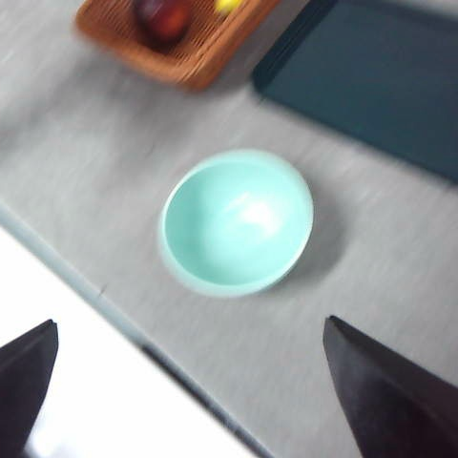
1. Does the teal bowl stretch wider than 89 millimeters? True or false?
true
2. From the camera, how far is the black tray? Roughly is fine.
390 millimeters
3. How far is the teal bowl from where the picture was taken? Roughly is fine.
391 millimeters
